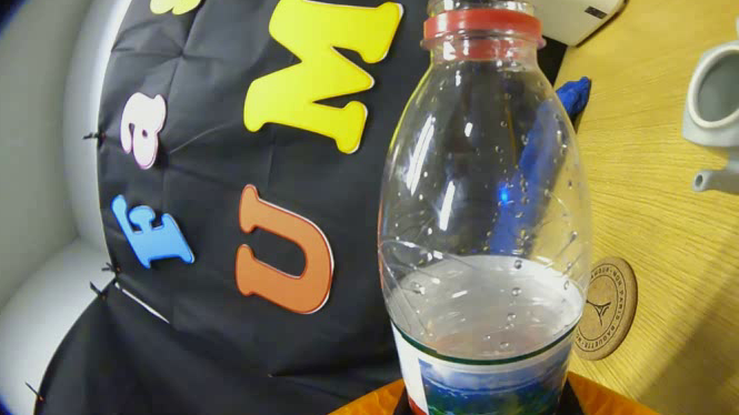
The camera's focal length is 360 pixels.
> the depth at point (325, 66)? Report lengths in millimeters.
Looks like 563mm.
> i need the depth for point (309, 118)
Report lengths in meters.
Its depth is about 0.609m.
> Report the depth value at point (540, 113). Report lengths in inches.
Its depth is about 2.8in.
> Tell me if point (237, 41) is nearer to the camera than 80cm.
yep
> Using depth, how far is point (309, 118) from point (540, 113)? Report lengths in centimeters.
It comes to 58.0cm.
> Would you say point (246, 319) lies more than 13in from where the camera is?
yep
